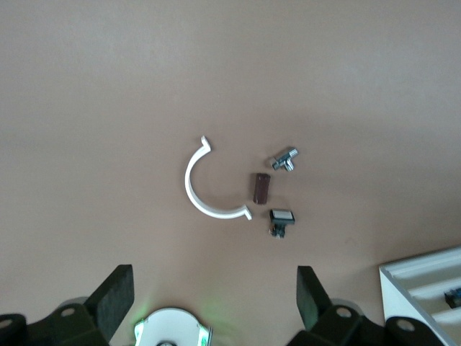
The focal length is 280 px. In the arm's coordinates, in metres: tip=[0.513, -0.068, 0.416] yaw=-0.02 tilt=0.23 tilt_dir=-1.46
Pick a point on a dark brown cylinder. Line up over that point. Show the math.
Dark brown cylinder: pixel (261, 185)
Spot straight below the gripper: (220, 142)
Offset right in the image ≈ 0.082 m
Offset up in the image ≈ -0.086 m
Image right, in the arm's axes = (cos(yaw), sin(yaw)) = (cos(-0.02), sin(-0.02)) = (1.000, -0.020)
Image up, in the arm's axes = (-sin(yaw), cos(yaw)) = (0.020, 1.000)
Move = offset right × image right + offset up × image up = 0.082 × (1.000, -0.020) + (-0.086) × (0.020, 1.000) = (0.080, -0.088) m
Goal = tip + move = (0.513, -0.068) + (0.080, -0.088) = (0.593, -0.156) m
Length of the move = √(0.080² + (-0.088)²) = 0.119 m
Already lined up (within 0.02 m)? 0.119 ≥ 0.02, so no
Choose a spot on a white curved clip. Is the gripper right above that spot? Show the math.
White curved clip: pixel (212, 212)
Spot straight below the gripper: (220, 142)
Offset right in the image ≈ -0.023 m
Offset up in the image ≈ -0.146 m
Image right, in the arm's axes = (cos(yaw), sin(yaw)) = (cos(-0.02), sin(-0.02)) = (1.000, -0.020)
Image up, in the arm's axes = (-sin(yaw), cos(yaw)) = (0.020, 1.000)
Move = offset right × image right + offset up × image up = -0.023 × (1.000, -0.020) + (-0.146) × (0.020, 1.000) = (-0.026, -0.146) m
Goal = tip + move = (0.513, -0.068) + (-0.026, -0.146) = (0.487, -0.214) m
Length of the move = √((-0.026)² + (-0.146)²) = 0.148 m
Lined up (within 0.02 m)? 0.148 ≥ 0.02, so no
